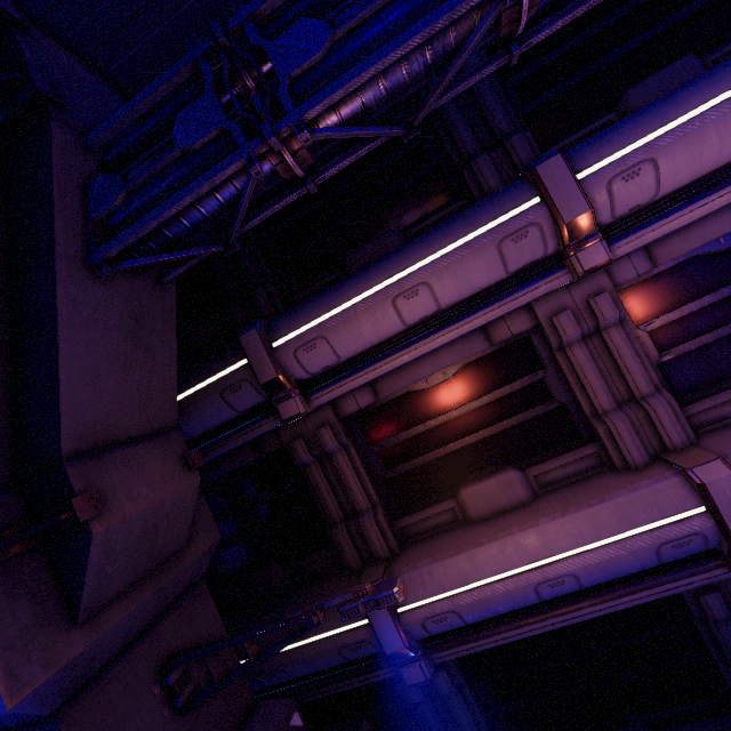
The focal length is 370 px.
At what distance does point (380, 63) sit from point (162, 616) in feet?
21.9

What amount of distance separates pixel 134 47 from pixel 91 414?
14.9 ft

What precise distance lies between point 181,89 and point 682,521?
9.23 metres

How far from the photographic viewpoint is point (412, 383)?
22.0ft

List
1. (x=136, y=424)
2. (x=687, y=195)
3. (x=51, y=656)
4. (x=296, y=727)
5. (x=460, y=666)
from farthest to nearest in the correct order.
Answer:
(x=460, y=666)
(x=296, y=727)
(x=687, y=195)
(x=136, y=424)
(x=51, y=656)

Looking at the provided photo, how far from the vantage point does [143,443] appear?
15.0 ft

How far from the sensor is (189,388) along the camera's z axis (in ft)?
21.1

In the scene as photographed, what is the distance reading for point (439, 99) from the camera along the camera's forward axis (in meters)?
3.92

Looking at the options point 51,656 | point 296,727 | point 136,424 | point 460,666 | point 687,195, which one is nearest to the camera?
point 51,656

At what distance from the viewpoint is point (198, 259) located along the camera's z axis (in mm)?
4691

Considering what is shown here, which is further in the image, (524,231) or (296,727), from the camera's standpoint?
(296,727)

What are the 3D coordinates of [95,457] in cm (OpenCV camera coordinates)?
(-292, 99, 395)

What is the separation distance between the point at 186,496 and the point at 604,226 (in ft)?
22.9

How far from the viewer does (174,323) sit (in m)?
5.09

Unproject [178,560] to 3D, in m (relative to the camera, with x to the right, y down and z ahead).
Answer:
(-2.56, 2.67, 5.01)

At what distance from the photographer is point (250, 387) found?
20.4ft

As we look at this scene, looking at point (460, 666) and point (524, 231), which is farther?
point (460, 666)

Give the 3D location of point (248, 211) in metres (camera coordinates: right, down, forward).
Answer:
(-2.34, -3.07, 7.31)

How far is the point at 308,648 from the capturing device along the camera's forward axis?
241 inches

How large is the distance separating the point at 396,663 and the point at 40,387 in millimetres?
6329

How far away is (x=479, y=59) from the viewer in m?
5.91

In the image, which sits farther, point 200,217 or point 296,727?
point 296,727

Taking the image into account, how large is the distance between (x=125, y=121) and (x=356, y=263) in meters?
3.74
